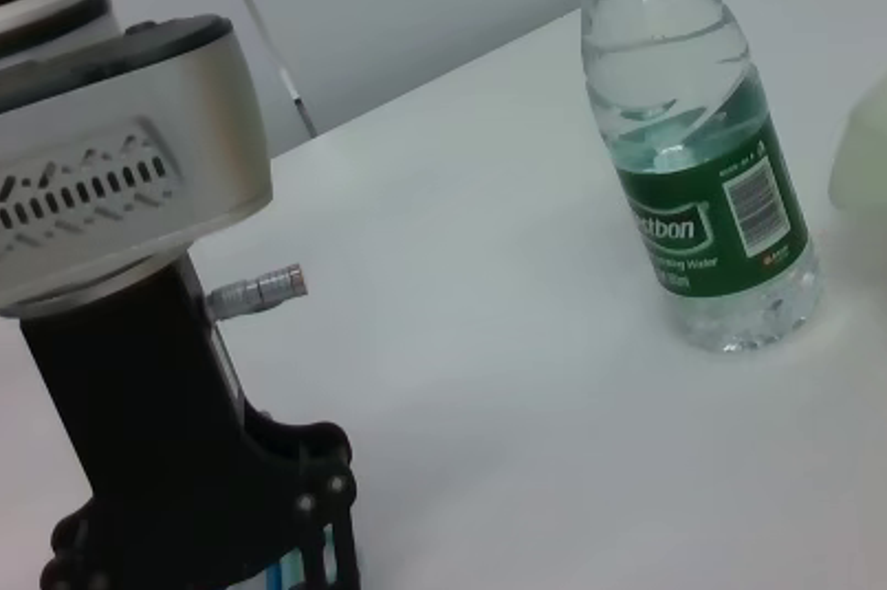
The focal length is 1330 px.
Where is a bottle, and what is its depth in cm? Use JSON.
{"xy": [670, 73], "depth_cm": 45.1}
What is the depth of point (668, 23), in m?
0.448
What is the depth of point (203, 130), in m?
0.316
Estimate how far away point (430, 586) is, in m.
0.442
